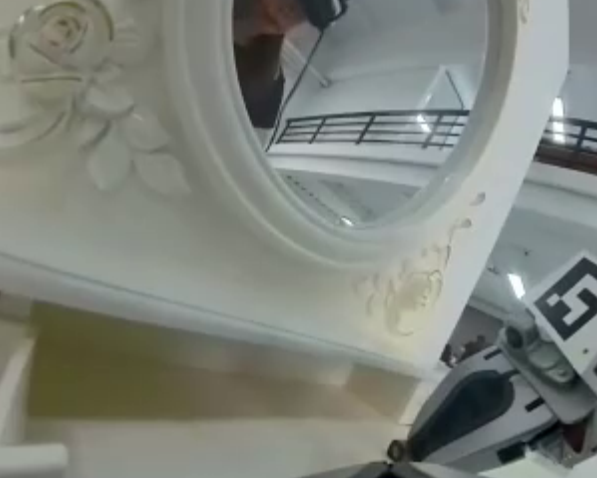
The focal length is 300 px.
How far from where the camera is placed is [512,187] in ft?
2.32

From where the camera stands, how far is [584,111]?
2.82m

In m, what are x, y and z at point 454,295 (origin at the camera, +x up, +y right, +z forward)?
(-0.111, 0.331, 0.580)

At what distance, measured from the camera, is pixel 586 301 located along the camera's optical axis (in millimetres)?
126

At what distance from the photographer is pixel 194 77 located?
0.22 m

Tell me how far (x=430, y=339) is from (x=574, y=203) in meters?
2.57

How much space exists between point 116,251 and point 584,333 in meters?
0.32

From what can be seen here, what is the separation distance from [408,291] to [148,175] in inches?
14.88

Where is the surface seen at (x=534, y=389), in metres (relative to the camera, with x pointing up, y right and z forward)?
(-0.092, 0.150, 0.139)

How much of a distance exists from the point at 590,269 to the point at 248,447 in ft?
0.89

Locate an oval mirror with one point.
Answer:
[344,31]

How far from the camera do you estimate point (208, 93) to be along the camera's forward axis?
0.753ft

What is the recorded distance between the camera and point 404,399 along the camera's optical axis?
333 mm

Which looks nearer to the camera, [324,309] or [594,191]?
[324,309]

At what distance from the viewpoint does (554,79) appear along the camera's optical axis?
2.364ft

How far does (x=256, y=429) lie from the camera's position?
0.22 meters

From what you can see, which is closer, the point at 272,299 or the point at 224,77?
the point at 224,77

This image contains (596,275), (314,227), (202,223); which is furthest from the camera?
(314,227)
